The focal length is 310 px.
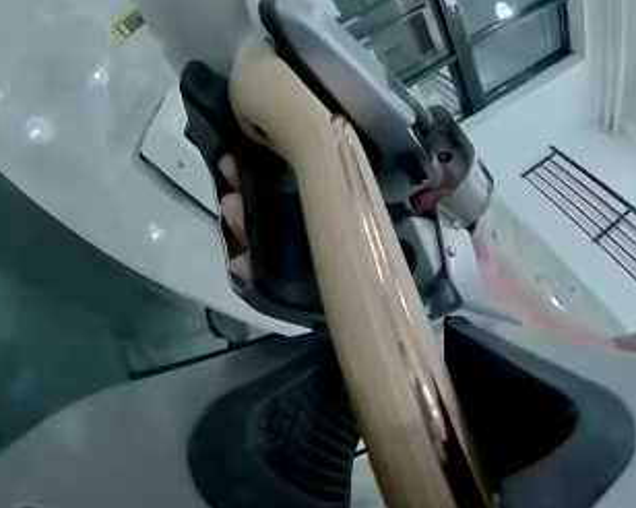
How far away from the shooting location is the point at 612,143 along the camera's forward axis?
3063 mm

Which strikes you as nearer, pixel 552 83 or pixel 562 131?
pixel 552 83

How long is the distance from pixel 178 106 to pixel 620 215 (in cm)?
454.9

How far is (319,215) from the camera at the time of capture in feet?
0.307

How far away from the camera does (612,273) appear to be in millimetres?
2644

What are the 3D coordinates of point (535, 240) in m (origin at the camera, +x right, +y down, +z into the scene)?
(2.849, -0.059, 3.507)

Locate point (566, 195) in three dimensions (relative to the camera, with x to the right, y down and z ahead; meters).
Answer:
(3.326, -0.660, 3.293)

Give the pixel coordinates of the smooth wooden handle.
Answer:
[368, 314]

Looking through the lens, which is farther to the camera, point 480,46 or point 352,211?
point 480,46

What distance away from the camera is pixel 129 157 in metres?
0.474

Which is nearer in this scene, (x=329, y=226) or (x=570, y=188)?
(x=329, y=226)

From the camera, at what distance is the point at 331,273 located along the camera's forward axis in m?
0.090

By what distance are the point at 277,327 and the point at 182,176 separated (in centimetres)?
32.0

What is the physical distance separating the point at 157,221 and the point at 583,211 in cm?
447.3

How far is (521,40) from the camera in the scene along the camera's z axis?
2764 millimetres

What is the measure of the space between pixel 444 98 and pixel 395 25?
120.4 cm

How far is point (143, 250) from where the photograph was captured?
0.432 m

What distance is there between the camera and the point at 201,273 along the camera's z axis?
52.0 cm
